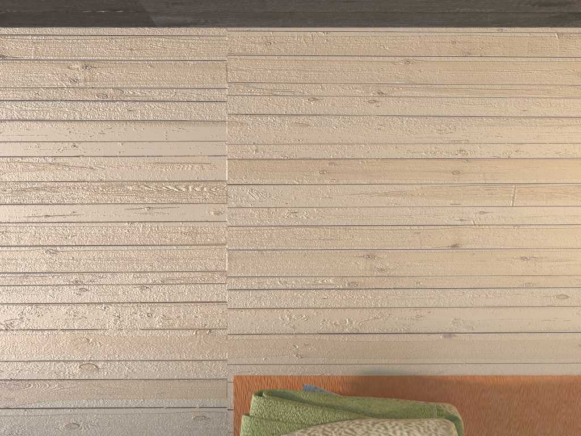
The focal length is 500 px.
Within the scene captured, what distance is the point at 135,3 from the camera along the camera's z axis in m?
0.81

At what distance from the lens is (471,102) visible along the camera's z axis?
0.91 metres

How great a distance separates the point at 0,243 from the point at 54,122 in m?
0.24

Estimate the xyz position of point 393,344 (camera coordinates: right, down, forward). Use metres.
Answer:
(0.19, 0.23, 0.91)

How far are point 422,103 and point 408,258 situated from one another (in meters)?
0.28

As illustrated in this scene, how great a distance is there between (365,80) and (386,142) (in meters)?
0.12

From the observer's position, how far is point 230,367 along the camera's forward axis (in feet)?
2.99

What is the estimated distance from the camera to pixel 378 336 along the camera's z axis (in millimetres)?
911

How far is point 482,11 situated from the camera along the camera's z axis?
32.9 inches

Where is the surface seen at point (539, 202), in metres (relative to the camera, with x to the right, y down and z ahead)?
(0.45, -0.03, 0.91)

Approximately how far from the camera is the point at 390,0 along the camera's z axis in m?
0.79

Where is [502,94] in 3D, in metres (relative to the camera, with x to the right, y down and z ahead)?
(0.38, -0.22, 0.91)

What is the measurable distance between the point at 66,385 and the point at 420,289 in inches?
26.1

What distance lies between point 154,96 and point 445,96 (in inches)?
20.8

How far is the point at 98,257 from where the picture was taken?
91 centimetres

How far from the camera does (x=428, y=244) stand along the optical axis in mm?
911

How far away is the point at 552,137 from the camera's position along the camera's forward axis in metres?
0.91

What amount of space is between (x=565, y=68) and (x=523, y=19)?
0.42ft
